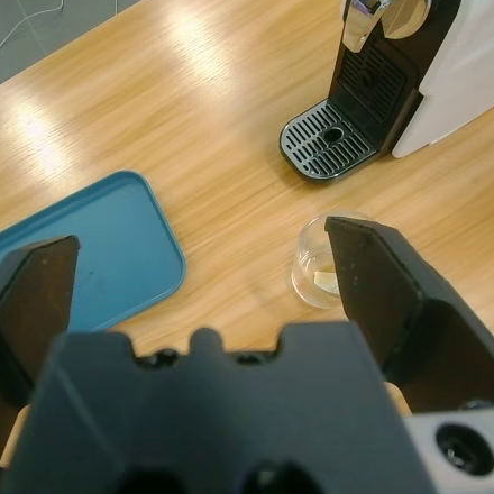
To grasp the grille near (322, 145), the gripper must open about 2.9 in.
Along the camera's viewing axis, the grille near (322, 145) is 13.9 in out.
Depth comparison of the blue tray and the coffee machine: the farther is the blue tray.
